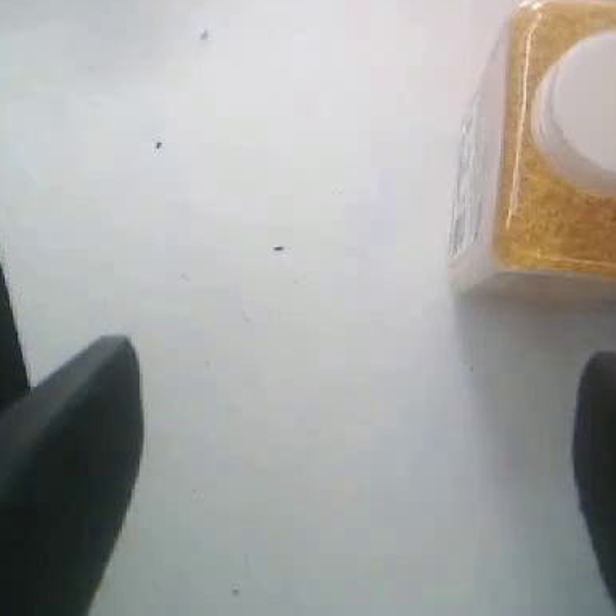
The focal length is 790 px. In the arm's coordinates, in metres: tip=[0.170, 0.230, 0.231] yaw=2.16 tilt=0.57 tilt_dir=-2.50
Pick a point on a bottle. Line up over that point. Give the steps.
Bottle: at (579, 149)
Going straight down, the gripper lands at: (371, 394)
Gap right in the image: about 0.055 m
Gap up in the image: about 0.066 m
Image right, in the arm's axes = (cos(yaw), sin(yaw)) = (cos(2.16), sin(2.16)) = (-0.556, 0.831)
Image up, in the arm's axes = (-sin(yaw), cos(yaw)) = (-0.831, -0.556)
Move = gap right * image right + gap up * image up = 0.055 * (-0.556, 0.831) + 0.066 * (-0.831, -0.556) = (-0.085, 0.009) m
Goal = tip + move = (0.170, 0.230) + (-0.085, 0.009) = (0.085, 0.239) m
Length of the move = sqrt((-0.085)^2 + 0.009^2) = 0.085 m
Lined up to begin with (within 0.02 m)? 0.085 >= 0.02, so no
